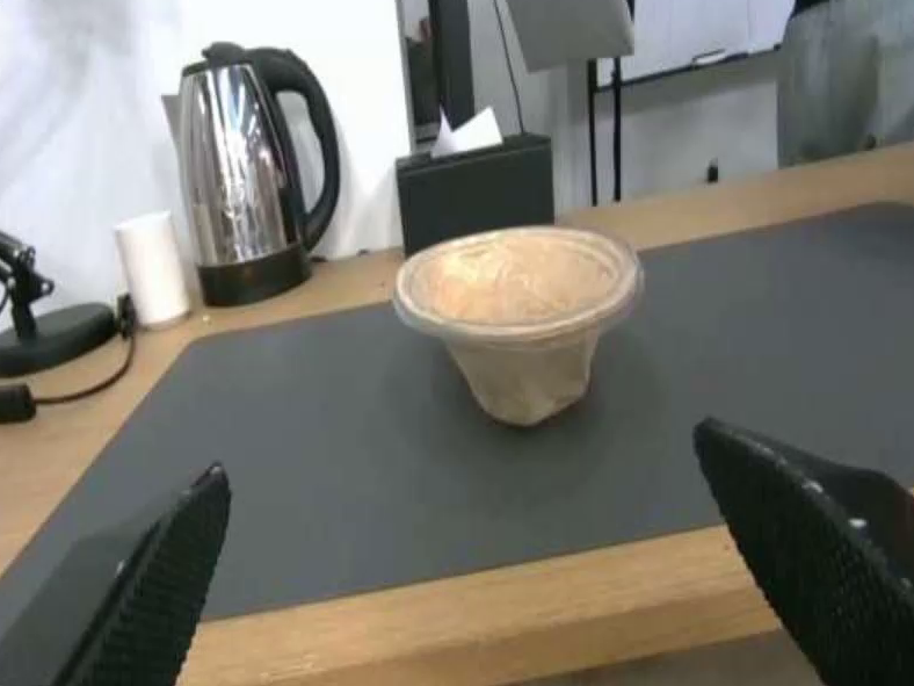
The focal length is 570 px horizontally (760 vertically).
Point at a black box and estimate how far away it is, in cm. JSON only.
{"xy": [464, 194], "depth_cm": 71.9}
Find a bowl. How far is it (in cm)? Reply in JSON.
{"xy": [522, 301], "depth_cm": 43.8}
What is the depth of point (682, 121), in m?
2.767
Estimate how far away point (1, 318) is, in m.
0.855
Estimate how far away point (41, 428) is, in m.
0.497
